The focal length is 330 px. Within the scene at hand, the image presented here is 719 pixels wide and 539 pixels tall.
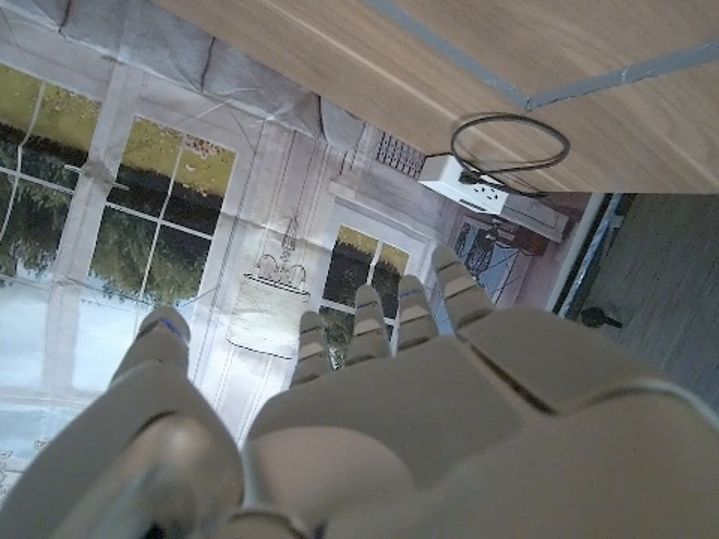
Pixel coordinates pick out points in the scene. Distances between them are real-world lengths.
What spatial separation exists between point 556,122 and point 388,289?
33.8 centimetres

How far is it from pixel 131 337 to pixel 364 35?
0.48 m

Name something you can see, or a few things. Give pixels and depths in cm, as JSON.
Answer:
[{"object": "white power strip", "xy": [472, 192], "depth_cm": 59.7}]

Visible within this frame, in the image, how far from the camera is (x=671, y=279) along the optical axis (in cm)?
144.3

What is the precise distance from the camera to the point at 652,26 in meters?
0.23

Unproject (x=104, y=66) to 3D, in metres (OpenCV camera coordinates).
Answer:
(-0.354, -0.259, 0.425)

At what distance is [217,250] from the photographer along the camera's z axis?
47.1cm

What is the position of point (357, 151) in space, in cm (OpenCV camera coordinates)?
(-0.8, -18.3, 57.5)

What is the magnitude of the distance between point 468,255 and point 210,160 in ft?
1.69

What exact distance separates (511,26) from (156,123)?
441mm

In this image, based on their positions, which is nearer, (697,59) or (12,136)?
(697,59)

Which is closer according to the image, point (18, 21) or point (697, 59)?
point (697, 59)

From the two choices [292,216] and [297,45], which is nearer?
[297,45]

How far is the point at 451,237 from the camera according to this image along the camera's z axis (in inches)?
27.35

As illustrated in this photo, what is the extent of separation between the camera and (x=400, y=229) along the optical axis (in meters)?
0.63

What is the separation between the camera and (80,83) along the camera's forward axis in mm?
417

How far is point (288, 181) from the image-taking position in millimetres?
518

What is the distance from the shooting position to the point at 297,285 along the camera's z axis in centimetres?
52.6
